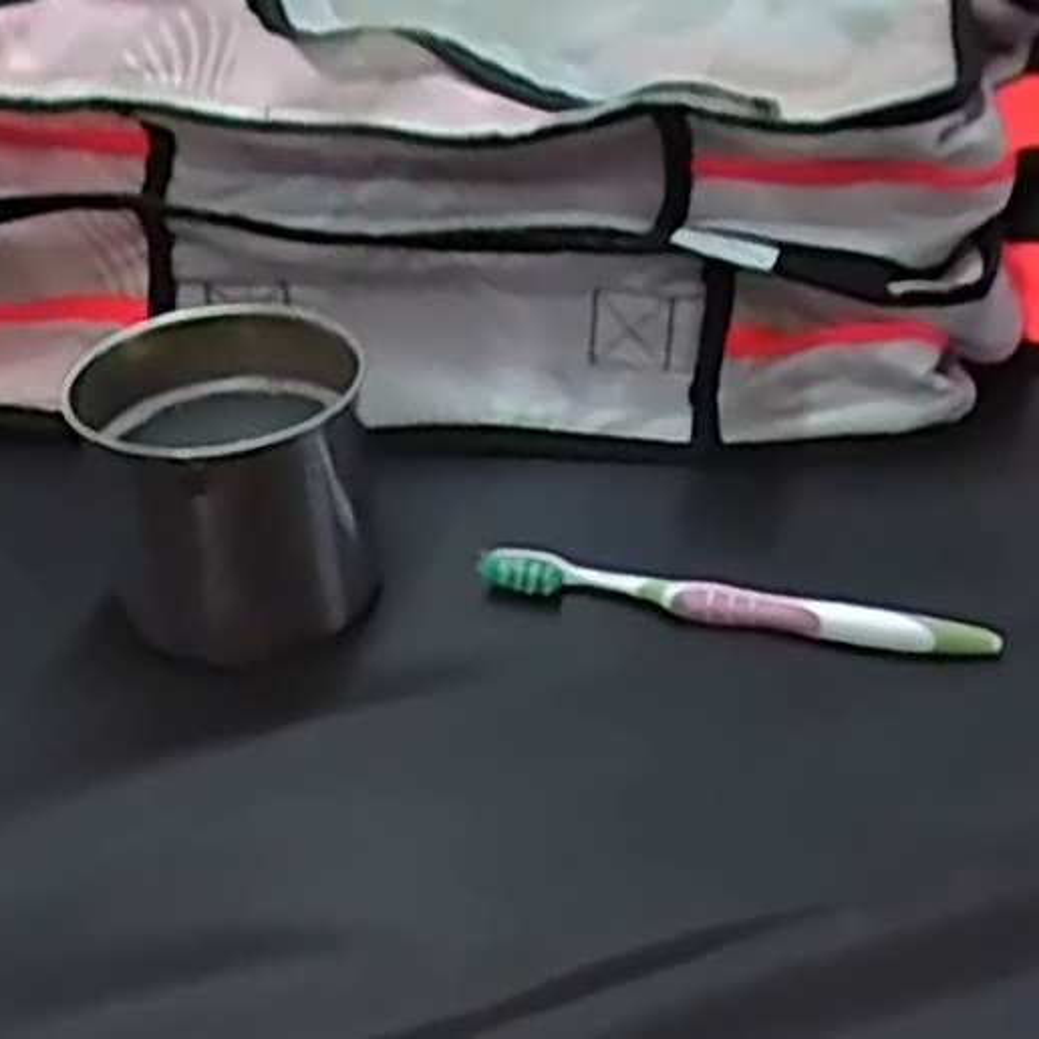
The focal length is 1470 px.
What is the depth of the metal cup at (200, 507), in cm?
54.9
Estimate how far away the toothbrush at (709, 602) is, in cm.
53.8
